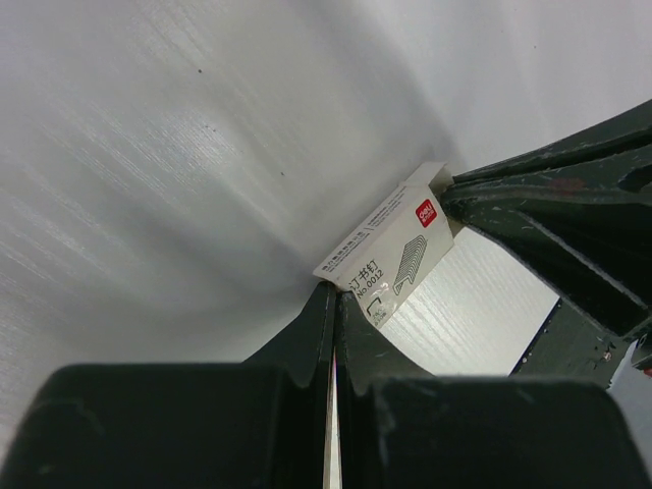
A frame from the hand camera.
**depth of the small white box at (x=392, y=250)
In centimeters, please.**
~14 centimeters

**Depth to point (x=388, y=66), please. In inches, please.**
~6 inches

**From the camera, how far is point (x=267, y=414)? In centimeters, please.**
~3 centimeters

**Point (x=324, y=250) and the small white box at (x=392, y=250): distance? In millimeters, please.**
~25 millimeters

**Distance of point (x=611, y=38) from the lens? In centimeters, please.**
~22 centimeters

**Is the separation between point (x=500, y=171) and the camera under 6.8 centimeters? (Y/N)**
N

